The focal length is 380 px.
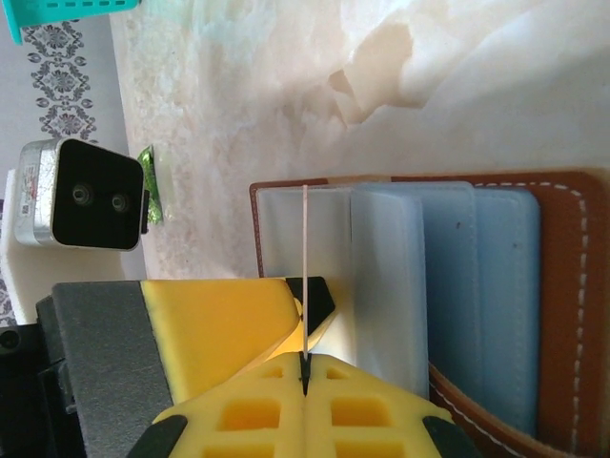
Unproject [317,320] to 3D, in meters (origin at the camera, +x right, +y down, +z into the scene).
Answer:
(0.004, 0.031, 0.133)

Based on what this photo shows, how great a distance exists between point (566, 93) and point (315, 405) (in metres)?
0.080

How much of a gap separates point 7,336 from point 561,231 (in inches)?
6.37

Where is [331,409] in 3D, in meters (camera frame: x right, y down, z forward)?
(0.005, 0.032, 0.068)

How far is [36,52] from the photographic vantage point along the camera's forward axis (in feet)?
1.703

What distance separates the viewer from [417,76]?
10.7cm

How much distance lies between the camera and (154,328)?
0.094 m

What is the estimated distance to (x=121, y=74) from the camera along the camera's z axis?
50.3 cm

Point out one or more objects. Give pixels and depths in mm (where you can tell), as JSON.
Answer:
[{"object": "holder", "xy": [572, 316], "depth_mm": 81}, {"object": "thin sheet", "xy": [303, 248]}]

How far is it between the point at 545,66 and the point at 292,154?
0.353 ft

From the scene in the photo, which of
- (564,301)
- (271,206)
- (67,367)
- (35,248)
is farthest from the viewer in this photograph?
(271,206)

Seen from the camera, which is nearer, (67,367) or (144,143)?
(67,367)

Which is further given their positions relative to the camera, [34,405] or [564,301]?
[34,405]

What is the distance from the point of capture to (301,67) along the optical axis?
0.154m

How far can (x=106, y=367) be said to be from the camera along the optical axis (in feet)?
0.318

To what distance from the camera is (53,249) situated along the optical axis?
15.2 cm

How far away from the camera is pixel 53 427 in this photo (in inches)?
4.36

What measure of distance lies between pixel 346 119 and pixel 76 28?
588mm
